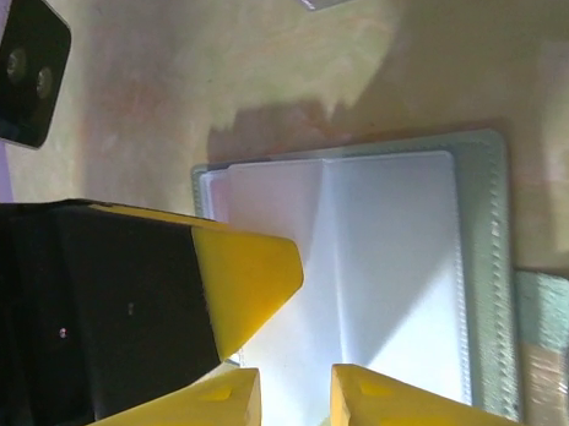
Which is closest to the camera between the point at (400,114) and the point at (553,43)? Format: JSON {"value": "point at (553,43)"}
distance the point at (553,43) and the point at (400,114)
(Unit: meters) Format: JSON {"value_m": 0.050}
i need the depth for the point at (451,69)
(Unit: meters) Format: JSON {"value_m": 0.143}
